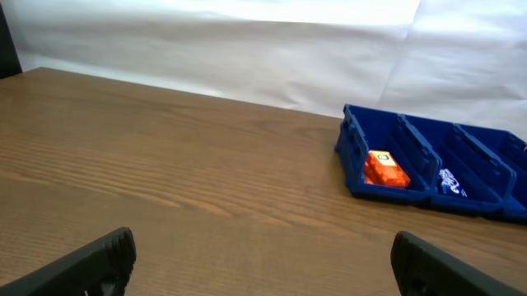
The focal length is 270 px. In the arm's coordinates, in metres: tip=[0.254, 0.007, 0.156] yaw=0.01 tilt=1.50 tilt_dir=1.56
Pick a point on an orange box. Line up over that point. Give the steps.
Orange box: at (384, 173)
Spot straight below the gripper: below the image
Error right in the image ≈ 0.182 m
Error up in the image ≈ 0.246 m
Image right, in the arm's axes = (cos(yaw), sin(yaw)) = (cos(0.01), sin(0.01)) = (1.000, 0.010)
Image up, in the arm's axes = (-sin(yaw), cos(yaw)) = (-0.010, 1.000)
Move = error right · image right + error up · image up = 0.182 · (1.000, 0.010) + 0.246 · (-0.010, 1.000) = (0.180, 0.248) m
Target = tip + move = (0.254, 0.007) + (0.180, 0.248) = (0.434, 0.255) m
Length of the move = √(0.180² + 0.248²) = 0.306 m
Already lined up (within 0.02 m)? 0.306 ≥ 0.02, so no
